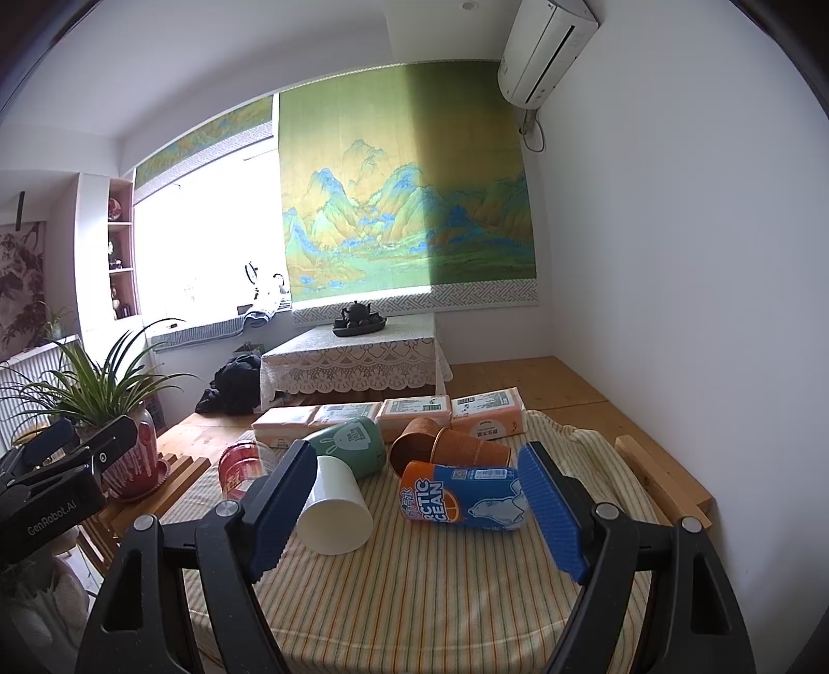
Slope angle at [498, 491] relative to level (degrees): 37
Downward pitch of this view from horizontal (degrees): 13
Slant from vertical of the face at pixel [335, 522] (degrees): 4
